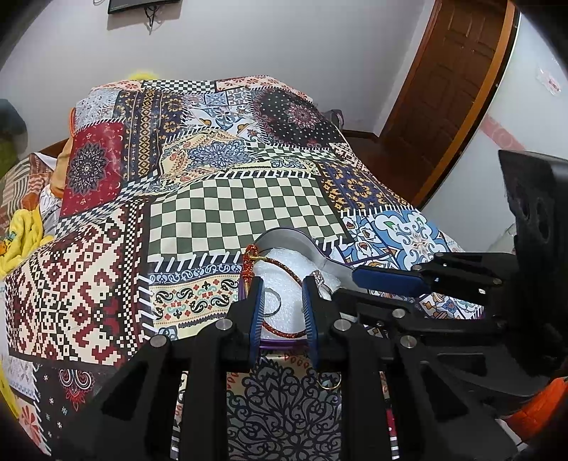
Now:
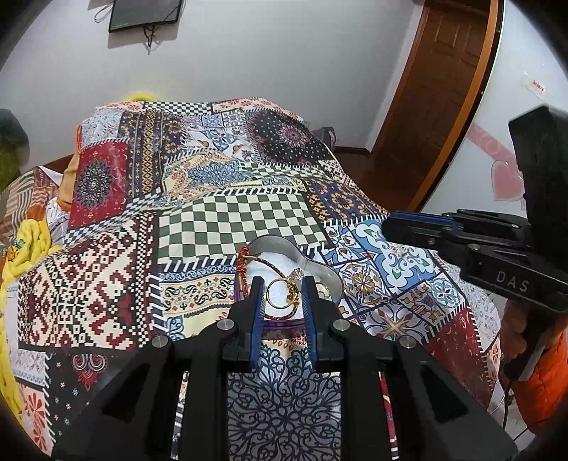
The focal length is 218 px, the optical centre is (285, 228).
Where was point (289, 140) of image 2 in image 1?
[298, 120]
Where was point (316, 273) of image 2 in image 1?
[336, 275]
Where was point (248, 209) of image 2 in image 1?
[255, 195]
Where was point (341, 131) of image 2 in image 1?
[348, 114]
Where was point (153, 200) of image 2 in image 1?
[148, 183]
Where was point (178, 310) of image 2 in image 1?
[172, 318]
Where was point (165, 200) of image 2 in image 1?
[161, 184]
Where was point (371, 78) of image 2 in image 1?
[381, 63]
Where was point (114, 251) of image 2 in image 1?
[99, 246]
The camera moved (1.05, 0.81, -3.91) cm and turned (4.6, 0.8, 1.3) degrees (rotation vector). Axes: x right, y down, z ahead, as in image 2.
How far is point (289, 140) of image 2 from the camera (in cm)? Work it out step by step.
Match in image 1: (298, 120)
Lens distortion: too large to triangulate
Depth ~ 63.2 cm
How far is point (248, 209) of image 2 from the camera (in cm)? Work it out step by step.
Match in image 1: (255, 195)
Lens distortion: small
With the camera's turn undone = (255, 195) rotated by (-4.6, -0.8, -1.3) degrees = (252, 213)
Disparity in x = 252 - 248 = 4 px, too small to triangulate
Depth ~ 28.1 cm
